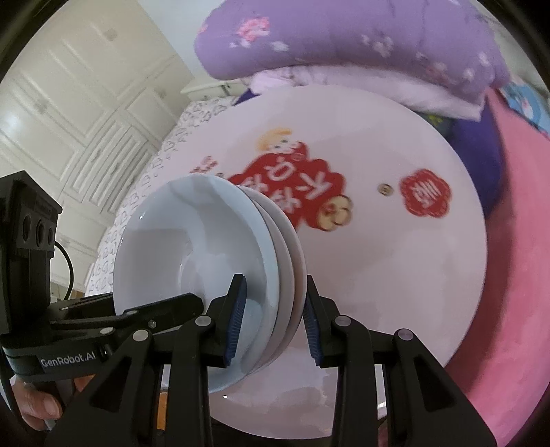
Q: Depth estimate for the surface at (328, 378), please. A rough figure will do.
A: Its depth is about 17 centimetres.
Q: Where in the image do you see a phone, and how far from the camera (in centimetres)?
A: I can't spot any phone.
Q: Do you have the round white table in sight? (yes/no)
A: yes
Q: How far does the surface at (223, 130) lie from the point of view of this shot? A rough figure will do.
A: About 40 centimetres.
